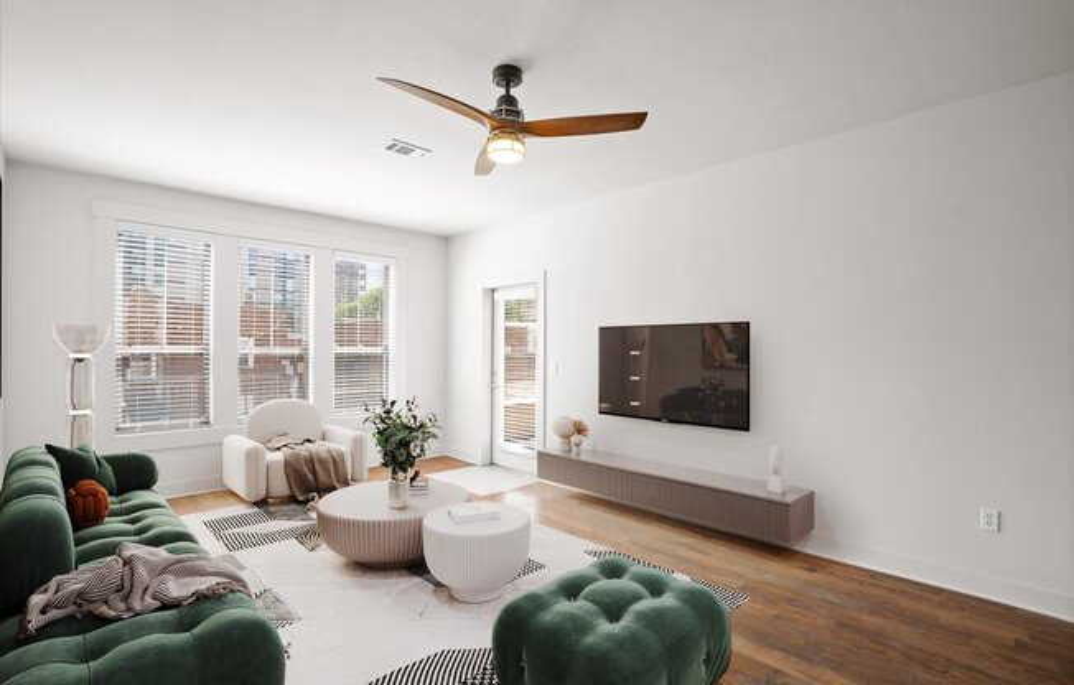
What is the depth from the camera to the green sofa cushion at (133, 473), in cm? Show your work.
Edge pixels: (104, 460), (155, 460)
Real span across the view ≈ 32.5 cm
Span in pixels = 155 - 104 = 51 px
Focal length ≈ 560 px
Depth = focal length × real span / span in pixels = 560 × 32.5 / 51 = 356.9 cm
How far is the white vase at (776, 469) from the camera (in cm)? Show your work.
Edge pixels: (775, 445), (775, 493)
Real span across the view ≈ 32.6 cm
Span in pixels = 493 - 445 = 48 px
Depth = focal length × real span / span in pixels = 560 × 32.6 / 48 = 380.3 cm
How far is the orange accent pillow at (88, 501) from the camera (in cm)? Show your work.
Edge pixels: (87, 479), (87, 528)
Real span across the view ≈ 24.0 cm
Span in pixels = 528 - 479 = 49 px
Depth = focal length × real span / span in pixels = 560 × 24.0 / 49 = 274.3 cm
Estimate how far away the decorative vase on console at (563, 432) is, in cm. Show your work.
Edge pixels: (562, 416), (566, 450)
Real span across the view ≈ 31.3 cm
Span in pixels = √((566 - 562)² + (450 - 416)²) = 34 px
Depth = focal length × real span / span in pixels = 560 × 31.3 / 34 = 515.5 cm
